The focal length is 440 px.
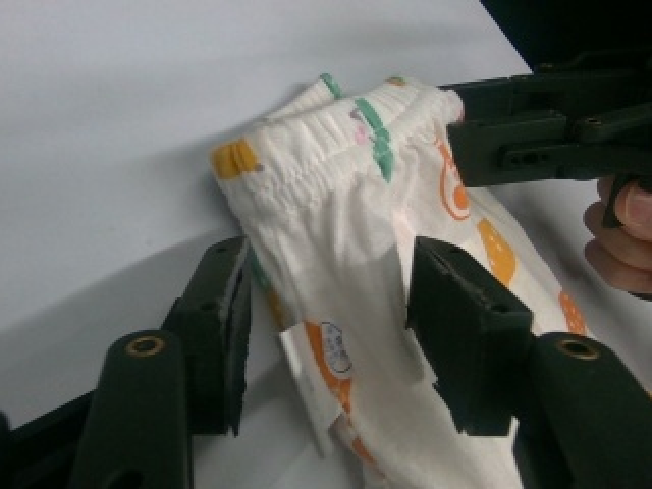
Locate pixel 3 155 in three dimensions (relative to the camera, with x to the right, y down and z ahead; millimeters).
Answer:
(-71, -20, 92)

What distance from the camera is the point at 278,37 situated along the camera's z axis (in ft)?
0.587

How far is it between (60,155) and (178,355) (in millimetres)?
68

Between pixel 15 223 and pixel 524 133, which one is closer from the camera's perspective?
pixel 15 223

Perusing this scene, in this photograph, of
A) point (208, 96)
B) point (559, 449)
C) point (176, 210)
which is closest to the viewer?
point (559, 449)

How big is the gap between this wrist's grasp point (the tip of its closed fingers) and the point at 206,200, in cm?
4.0

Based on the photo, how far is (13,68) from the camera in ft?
0.335

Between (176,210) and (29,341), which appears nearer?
(29,341)

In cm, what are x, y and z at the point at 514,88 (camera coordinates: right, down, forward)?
(7.6, -6.3, 18.4)

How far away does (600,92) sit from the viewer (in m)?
0.185

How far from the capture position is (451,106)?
156 millimetres

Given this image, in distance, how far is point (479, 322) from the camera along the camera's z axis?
0.070 metres

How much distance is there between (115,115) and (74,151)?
0.058ft

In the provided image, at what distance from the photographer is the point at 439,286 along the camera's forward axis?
8.4cm

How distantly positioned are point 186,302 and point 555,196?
274 mm

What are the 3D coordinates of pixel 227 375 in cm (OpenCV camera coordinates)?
(-1.5, 2.1, 6.8)

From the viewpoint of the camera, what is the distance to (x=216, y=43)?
0.504 ft

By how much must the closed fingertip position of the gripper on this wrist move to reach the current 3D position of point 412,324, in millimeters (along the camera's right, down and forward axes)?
(17, 9, -20)

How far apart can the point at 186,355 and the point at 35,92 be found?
83 mm

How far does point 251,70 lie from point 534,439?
14.2cm

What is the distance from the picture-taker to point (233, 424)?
0.240 feet

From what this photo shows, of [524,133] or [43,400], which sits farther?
[524,133]

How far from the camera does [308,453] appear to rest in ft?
0.347

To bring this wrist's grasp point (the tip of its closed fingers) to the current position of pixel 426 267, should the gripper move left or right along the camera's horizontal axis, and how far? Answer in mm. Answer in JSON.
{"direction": "right", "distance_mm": 19}

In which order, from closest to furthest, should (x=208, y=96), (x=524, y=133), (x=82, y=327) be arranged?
(x=82, y=327), (x=208, y=96), (x=524, y=133)

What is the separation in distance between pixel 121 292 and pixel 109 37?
80 mm

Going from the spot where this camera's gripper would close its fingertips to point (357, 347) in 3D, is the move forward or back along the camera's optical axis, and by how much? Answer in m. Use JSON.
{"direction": "back", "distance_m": 0.023}
